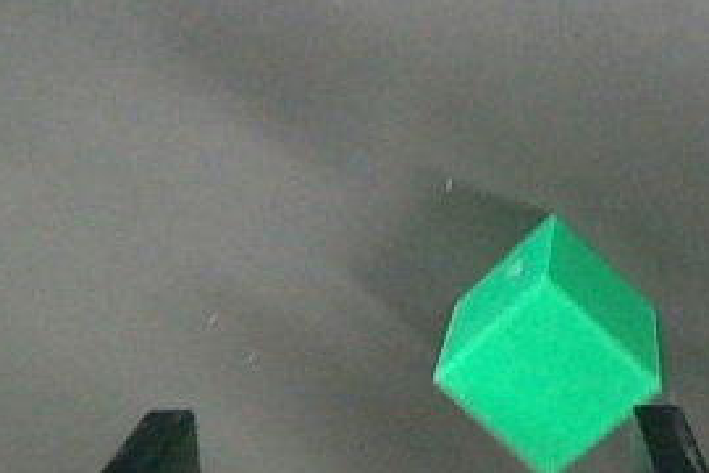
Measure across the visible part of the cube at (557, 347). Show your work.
Real size ≈ 4.7 cm
Endpoints: (481, 425), (625, 280)
Size in the image = sqrt((625 - 481)^2 + (425 - 280)^2) = 204 px
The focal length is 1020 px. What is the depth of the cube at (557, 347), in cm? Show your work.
Depth = focal length * real size / size in the image = 1020 * 4.7 / 204 = 23.5 cm
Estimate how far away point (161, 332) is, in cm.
26.4
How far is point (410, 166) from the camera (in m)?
0.243
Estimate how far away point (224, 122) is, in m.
0.245
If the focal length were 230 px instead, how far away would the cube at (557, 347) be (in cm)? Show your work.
Depth = focal length * real size / size in the image = 230 * 4.7 / 204 = 5.3 cm
